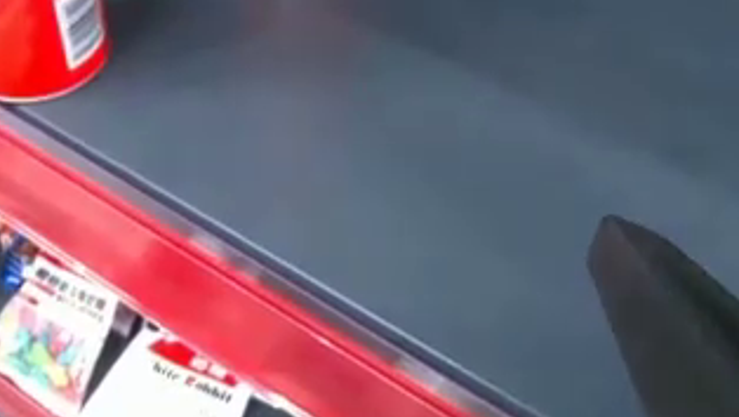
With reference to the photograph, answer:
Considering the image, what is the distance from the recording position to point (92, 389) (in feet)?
2.121

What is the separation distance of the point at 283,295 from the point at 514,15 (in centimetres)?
19.4

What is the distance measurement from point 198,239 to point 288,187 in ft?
0.137

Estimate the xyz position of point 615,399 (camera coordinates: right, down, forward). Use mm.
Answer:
(73, 59, 249)

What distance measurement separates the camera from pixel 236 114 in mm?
307

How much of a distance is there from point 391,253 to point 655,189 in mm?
109

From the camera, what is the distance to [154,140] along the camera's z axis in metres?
0.290

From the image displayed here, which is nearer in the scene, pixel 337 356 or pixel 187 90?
pixel 337 356

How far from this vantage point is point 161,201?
0.271 m

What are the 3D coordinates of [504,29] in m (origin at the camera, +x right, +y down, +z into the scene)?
(0.058, -0.079, 0.369)

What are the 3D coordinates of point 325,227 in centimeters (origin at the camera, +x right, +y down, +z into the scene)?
(-1.7, 0.7, 27.5)

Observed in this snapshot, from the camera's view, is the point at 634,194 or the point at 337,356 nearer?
the point at 337,356

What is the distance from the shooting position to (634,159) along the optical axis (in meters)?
0.325

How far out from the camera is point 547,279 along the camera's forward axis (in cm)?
27.6

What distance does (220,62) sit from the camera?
1.071 feet

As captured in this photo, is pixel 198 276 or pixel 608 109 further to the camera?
pixel 608 109

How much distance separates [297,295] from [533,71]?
0.161 metres

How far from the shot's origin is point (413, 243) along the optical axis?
0.277 m

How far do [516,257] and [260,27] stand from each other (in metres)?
0.154

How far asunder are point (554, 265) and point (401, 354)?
0.236 ft

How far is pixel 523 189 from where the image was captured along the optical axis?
0.994 feet
